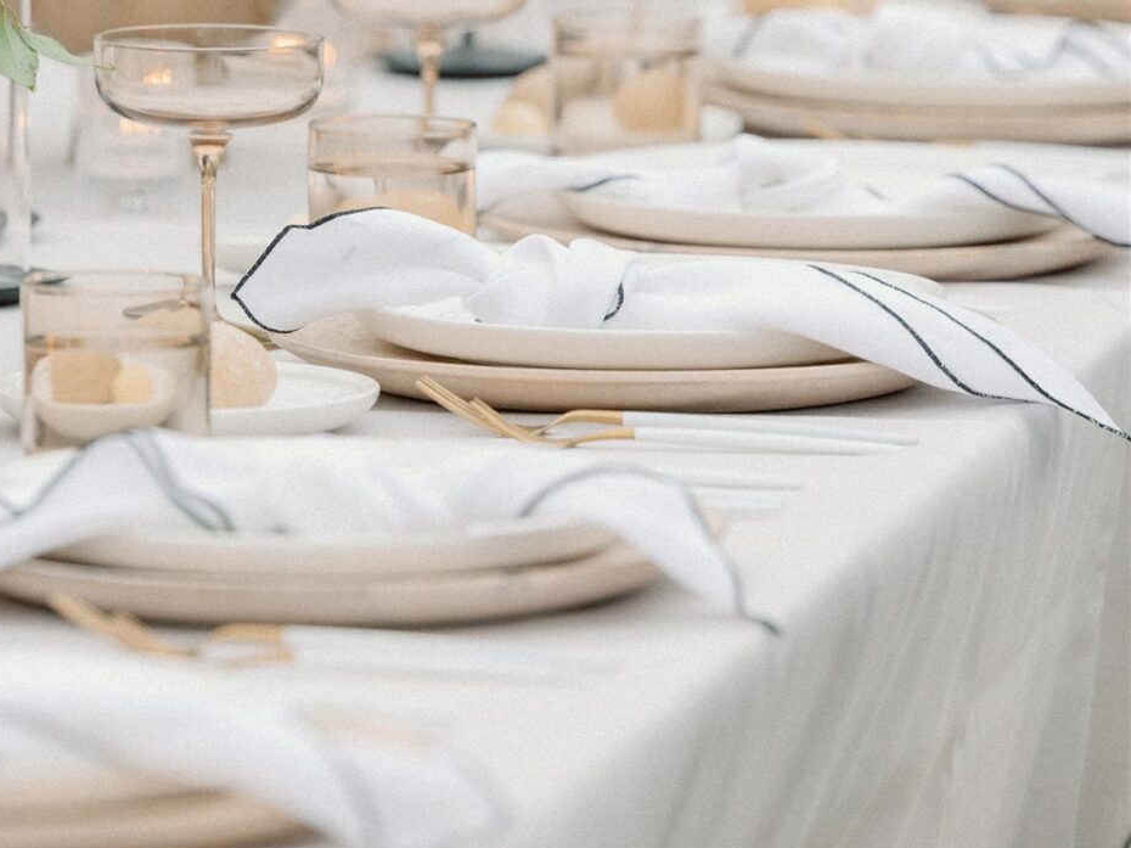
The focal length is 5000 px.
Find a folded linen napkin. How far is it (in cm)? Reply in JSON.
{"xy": [300, 503], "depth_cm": 194.3}
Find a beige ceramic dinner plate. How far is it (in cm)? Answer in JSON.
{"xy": [342, 594], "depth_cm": 189.9}
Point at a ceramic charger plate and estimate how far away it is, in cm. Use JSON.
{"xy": [586, 343], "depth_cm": 225.4}
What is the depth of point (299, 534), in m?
1.934
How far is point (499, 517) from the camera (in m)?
1.944
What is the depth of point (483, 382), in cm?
224.0
